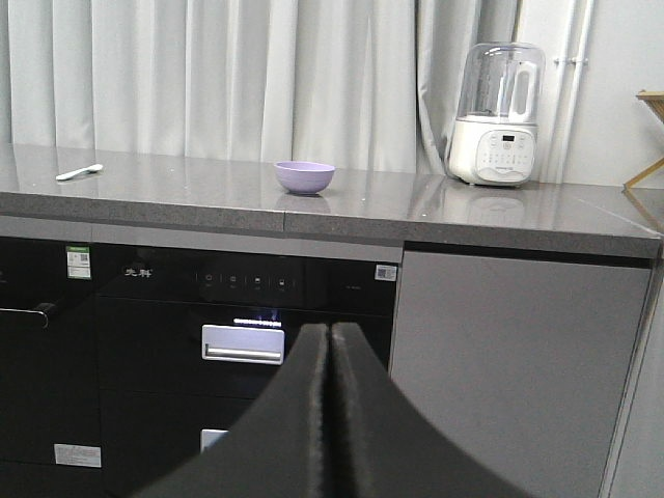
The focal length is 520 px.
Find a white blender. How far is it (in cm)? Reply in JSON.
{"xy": [495, 115], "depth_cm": 138.5}
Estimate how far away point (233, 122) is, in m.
1.55
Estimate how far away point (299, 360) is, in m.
0.10
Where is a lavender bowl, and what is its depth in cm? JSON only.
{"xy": [303, 176], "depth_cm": 107.5}
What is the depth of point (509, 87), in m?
1.37
